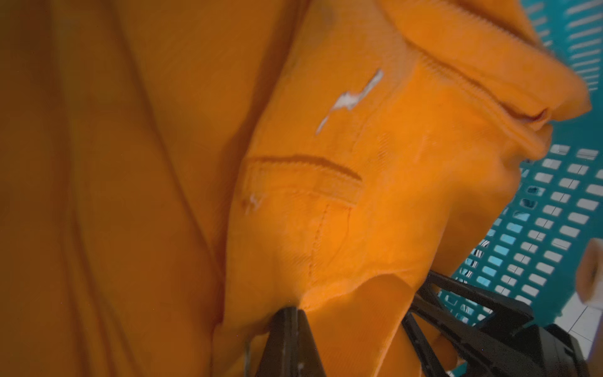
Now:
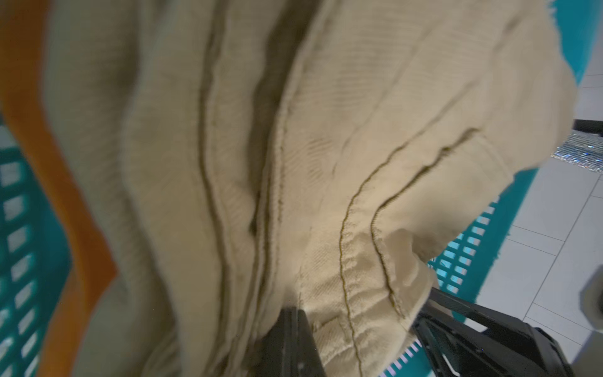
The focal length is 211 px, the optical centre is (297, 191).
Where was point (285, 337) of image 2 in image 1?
on the gripper
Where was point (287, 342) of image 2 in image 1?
on the gripper
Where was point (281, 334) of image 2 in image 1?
on the gripper
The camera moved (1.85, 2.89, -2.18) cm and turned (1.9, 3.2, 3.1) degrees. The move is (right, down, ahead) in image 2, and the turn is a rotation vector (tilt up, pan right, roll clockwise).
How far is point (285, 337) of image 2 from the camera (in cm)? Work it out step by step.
Match in image 1: it moves with the camera, so can't triangulate
Depth ≈ 7.0 cm
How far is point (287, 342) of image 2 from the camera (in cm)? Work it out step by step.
Match in image 1: it moves with the camera, so can't triangulate
Depth ≈ 6.8 cm
